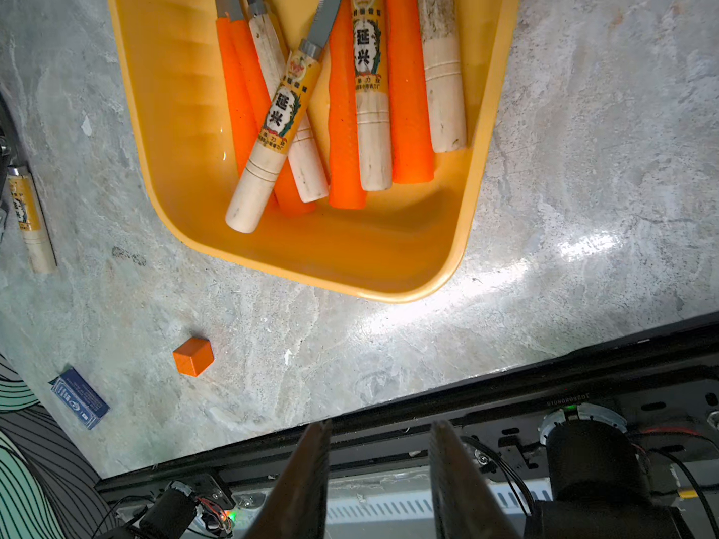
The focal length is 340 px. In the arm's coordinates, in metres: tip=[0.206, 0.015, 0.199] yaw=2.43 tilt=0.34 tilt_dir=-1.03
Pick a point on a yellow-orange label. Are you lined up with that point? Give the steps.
Yellow-orange label: at (291, 97)
Where the gripper would land: (440, 262)
Error right in the image ~ -0.111 m
Error up in the image ~ 0.087 m
Image right, in the arm's axes = (cos(yaw), sin(yaw)) = (cos(2.43), sin(2.43)) = (-0.757, 0.653)
Image up, in the arm's axes = (-sin(yaw), cos(yaw)) = (-0.653, -0.757)
Move = error right * image right + error up * image up = -0.111 * (-0.757, 0.653) + 0.087 * (-0.653, -0.757) = (0.027, -0.138) m
New position = tip + move = (0.206, 0.015) + (0.027, -0.138) = (0.233, -0.123) m
Distance to move = sqrt(0.027**2 + (-0.138)**2) = 0.141 m
Lined up (within 0.02 m)? 0.141 >= 0.02, so no
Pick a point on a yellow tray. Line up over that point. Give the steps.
Yellow tray: at (385, 253)
Where the gripper would land: (440, 262)
Error right in the image ~ -0.046 m
Error up in the image ~ -0.016 m (as if seen from straight overhead; perspective puts the point's pixel above the landing spot)
Image right, in the arm's axes = (cos(yaw), sin(yaw)) = (cos(2.43), sin(2.43)) = (-0.757, 0.653)
Image up, in the arm's axes = (-sin(yaw), cos(yaw)) = (-0.653, -0.757)
Move = error right * image right + error up * image up = -0.046 * (-0.757, 0.653) + (-0.016) * (-0.653, -0.757) = (0.045, -0.018) m
New position = tip + move = (0.206, 0.015) + (0.045, -0.018) = (0.251, -0.003) m
Distance to move = sqrt(0.045**2 + (-0.018)**2) = 0.048 m
Already lined up (within 0.02 m)? 0.048 >= 0.02, so no
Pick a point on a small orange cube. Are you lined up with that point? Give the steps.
Small orange cube: at (194, 355)
Where the gripper would land: (440, 262)
Error right in the image ~ -0.283 m
Error up in the image ~ -0.175 m
Image right, in the arm's axes = (cos(yaw), sin(yaw)) = (cos(2.43), sin(2.43)) = (-0.757, 0.653)
Image up, in the arm's axes = (-sin(yaw), cos(yaw)) = (-0.653, -0.757)
Move = error right * image right + error up * image up = -0.283 * (-0.757, 0.653) + (-0.175) * (-0.653, -0.757) = (0.329, -0.052) m
New position = tip + move = (0.206, 0.015) + (0.329, -0.052) = (0.535, -0.037) m
Distance to move = sqrt(0.329**2 + (-0.052)**2) = 0.333 m
Lined up (within 0.02 m)? 0.333 >= 0.02, so no
